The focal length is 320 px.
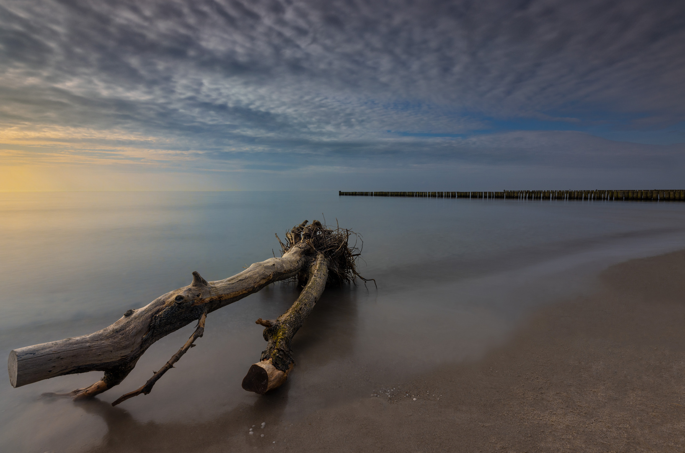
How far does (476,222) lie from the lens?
72.5ft

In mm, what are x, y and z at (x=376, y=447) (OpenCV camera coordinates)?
(254, 1674, 2449)

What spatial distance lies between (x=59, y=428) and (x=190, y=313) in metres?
1.36

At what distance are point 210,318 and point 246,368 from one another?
72.4 inches

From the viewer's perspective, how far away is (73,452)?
8.40ft

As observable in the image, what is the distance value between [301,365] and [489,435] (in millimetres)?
2001

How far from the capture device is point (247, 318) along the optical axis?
537cm

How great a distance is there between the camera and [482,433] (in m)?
2.51

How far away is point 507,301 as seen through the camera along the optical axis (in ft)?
19.1

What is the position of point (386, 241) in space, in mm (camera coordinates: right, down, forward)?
(1890, 657, 13867)

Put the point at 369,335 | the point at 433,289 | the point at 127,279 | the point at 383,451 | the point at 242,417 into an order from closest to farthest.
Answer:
1. the point at 383,451
2. the point at 242,417
3. the point at 369,335
4. the point at 433,289
5. the point at 127,279

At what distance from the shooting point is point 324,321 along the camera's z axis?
17.0ft

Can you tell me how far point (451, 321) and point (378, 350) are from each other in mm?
1524

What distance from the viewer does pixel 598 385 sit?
119 inches

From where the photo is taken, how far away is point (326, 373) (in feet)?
11.6

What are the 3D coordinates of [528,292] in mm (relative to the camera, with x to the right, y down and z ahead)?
(3600, 1285, 6246)

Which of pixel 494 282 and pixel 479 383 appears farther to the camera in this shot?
pixel 494 282

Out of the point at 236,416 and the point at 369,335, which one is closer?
the point at 236,416

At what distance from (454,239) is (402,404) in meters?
12.2

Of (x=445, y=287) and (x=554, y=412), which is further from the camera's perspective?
(x=445, y=287)

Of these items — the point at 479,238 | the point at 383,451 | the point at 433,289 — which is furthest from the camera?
the point at 479,238

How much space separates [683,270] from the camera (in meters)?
6.89

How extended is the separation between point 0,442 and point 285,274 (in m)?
3.49
